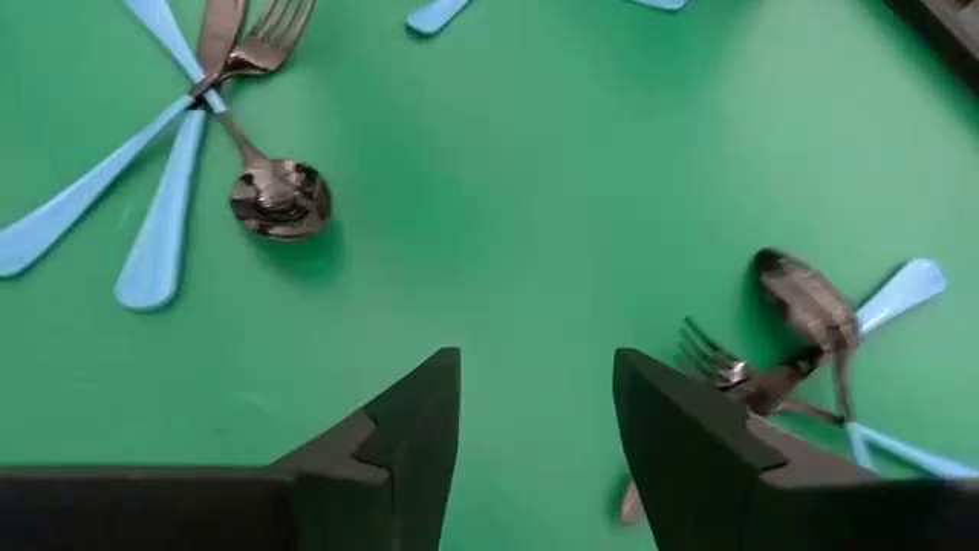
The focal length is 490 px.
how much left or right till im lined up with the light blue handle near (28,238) Left 20.2cm
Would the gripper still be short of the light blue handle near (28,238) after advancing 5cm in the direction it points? Yep
